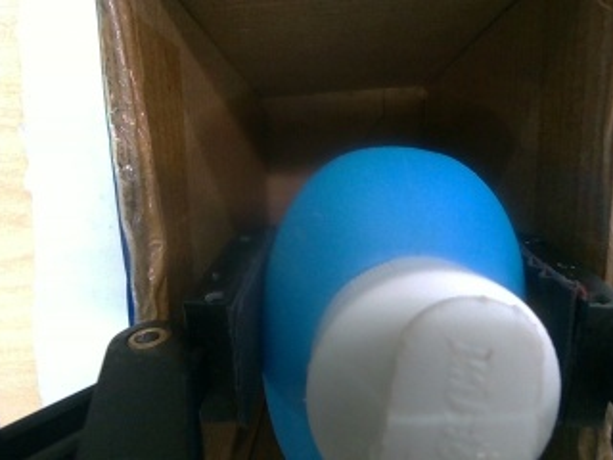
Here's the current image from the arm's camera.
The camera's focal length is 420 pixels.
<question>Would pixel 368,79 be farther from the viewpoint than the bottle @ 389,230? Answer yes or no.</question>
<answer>yes</answer>
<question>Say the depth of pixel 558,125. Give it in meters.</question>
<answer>About 0.09 m from the camera.</answer>
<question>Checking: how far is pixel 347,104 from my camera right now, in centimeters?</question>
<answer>Maybe 23 cm.</answer>
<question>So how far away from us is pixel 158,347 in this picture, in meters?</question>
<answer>Close to 0.07 m.</answer>
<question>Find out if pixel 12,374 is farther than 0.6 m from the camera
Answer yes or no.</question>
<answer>no</answer>
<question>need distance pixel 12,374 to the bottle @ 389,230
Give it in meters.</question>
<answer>0.30 m</answer>
